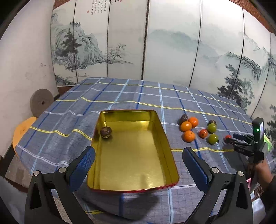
Operator: What would you say the width of the dark fruit at pixel <105, 132> is? (Unit: centimeters)
Robot: approximately 3.3 centimetres
Operator: what depth is the dark fruit at pixel <105, 132> at
(Unit: centimeters)
Robot: approximately 28.7 centimetres
